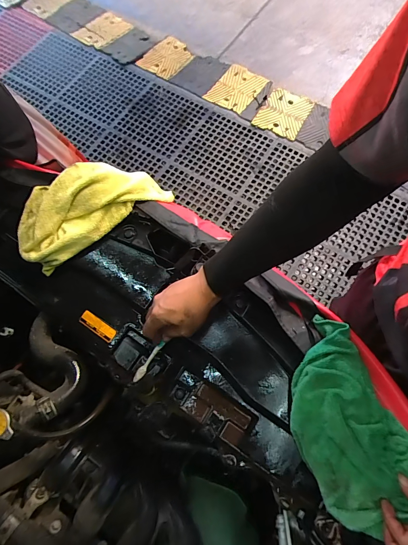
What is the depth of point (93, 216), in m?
0.56
